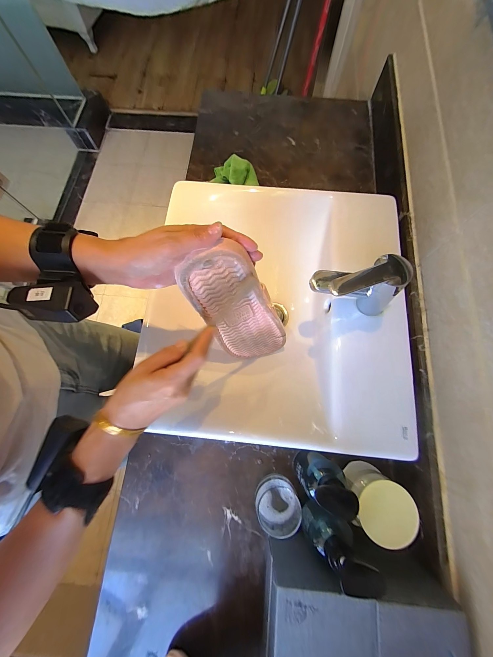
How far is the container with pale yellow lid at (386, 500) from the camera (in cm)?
38.2
